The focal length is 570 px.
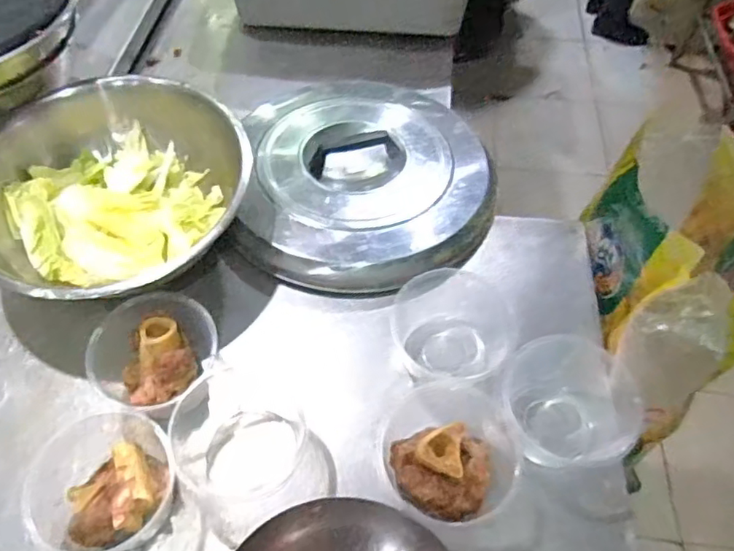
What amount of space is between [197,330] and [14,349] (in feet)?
0.81

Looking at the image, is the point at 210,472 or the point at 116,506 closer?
the point at 116,506

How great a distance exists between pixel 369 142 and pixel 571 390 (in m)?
0.46

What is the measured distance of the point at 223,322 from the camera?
75.9cm

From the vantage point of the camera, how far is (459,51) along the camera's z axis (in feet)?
7.07

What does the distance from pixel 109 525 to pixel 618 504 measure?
54.8 cm

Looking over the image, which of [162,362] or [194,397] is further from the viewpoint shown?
[194,397]

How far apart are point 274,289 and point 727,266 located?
593mm

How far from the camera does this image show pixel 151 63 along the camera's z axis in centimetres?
106.0

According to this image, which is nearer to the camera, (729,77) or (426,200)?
(426,200)

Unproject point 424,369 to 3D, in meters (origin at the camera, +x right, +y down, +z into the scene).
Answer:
(0.072, 0.119, 0.714)

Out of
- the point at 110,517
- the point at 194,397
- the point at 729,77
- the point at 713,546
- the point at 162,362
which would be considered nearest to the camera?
the point at 110,517

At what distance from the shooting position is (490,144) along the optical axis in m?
2.24

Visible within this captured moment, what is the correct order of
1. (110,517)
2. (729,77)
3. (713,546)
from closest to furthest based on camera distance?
1. (110,517)
2. (713,546)
3. (729,77)

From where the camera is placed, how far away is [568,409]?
0.69m

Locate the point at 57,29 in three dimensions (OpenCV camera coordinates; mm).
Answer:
(-442, -349, 800)

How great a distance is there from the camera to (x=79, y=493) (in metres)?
0.61

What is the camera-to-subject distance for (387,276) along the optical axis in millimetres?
802

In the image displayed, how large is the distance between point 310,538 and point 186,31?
0.96 meters

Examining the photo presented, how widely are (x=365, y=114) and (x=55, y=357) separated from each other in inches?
23.47

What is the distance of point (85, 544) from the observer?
58.2cm

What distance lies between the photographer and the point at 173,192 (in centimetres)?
82.1

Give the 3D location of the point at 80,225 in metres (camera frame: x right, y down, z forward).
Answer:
(-0.395, -0.068, 0.769)
